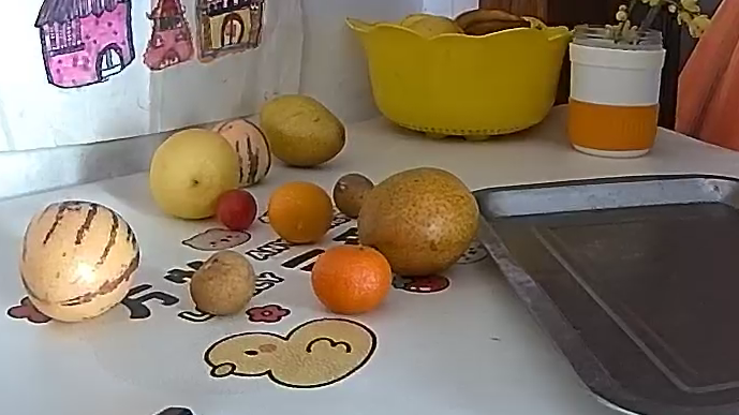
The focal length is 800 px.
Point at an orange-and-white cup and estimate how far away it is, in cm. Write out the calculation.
Location: (614, 80)
Edges: (570, 90), (659, 96)
Apparent size = sqrt((659 - 570)**2 + (96 - 90)**2) = 89 px
True size ~ 7.7 cm
Distance = focal length * true size / apparent size = 800 * 7.7 / 89 = 69.2 cm
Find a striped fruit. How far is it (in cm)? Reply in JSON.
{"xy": [77, 250], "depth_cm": 30.2}
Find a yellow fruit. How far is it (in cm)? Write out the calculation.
Location: (416, 216)
Edges: (377, 184), (461, 253)
Apparent size = sqrt((461 - 377)**2 + (253 - 184)**2) = 109 px
True size ~ 5.2 cm
Distance = focal length * true size / apparent size = 800 * 5.2 / 109 = 38.2 cm
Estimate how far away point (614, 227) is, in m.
0.481
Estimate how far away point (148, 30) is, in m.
0.527
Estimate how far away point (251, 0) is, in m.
0.625
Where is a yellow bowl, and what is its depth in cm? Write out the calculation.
Location: (441, 85)
Edges: (370, 78), (557, 79)
Apparent size = sqrt((557 - 370)**2 + (79 - 78)**2) = 187 px
True size ~ 17.0 cm
Distance = focal length * true size / apparent size = 800 * 17.0 / 187 = 72.7 cm
